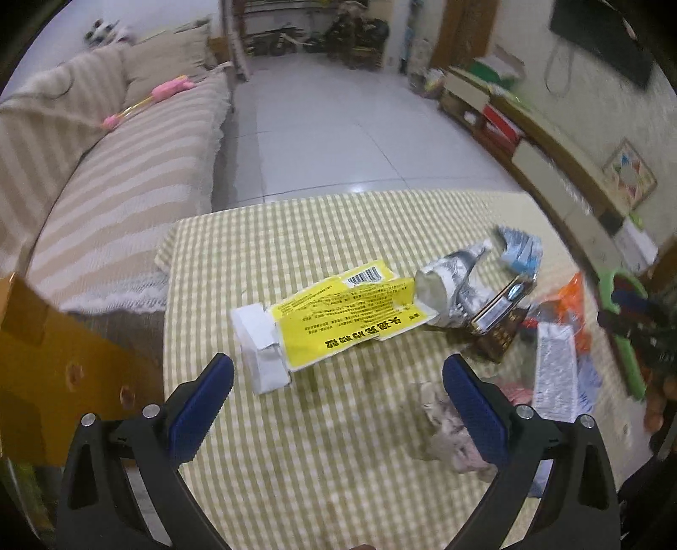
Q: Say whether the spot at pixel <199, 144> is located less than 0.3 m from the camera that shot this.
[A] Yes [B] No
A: [B]
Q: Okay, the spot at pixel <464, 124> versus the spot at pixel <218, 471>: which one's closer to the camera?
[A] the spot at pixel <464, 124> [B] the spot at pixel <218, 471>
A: [B]
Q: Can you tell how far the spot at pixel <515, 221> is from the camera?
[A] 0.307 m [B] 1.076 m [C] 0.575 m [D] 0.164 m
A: [A]
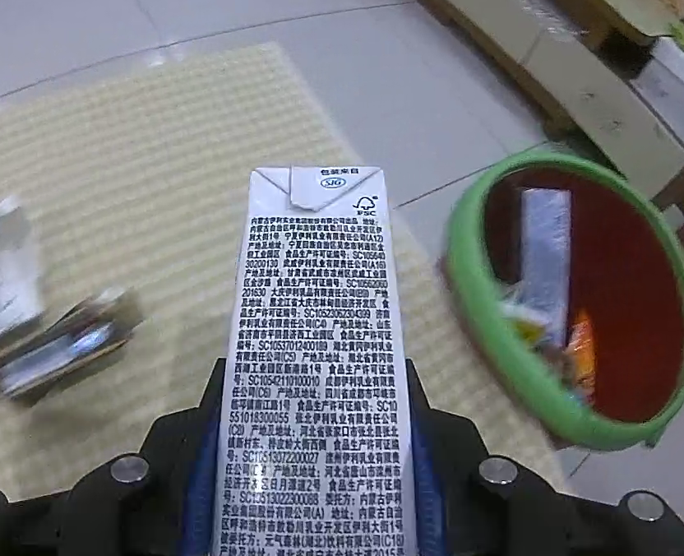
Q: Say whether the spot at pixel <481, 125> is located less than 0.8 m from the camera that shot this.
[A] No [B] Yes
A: [A]
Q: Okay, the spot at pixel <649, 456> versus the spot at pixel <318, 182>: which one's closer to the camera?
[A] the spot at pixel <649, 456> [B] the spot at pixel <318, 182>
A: [B]
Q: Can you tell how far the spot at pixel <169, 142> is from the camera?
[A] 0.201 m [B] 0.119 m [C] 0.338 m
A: [C]
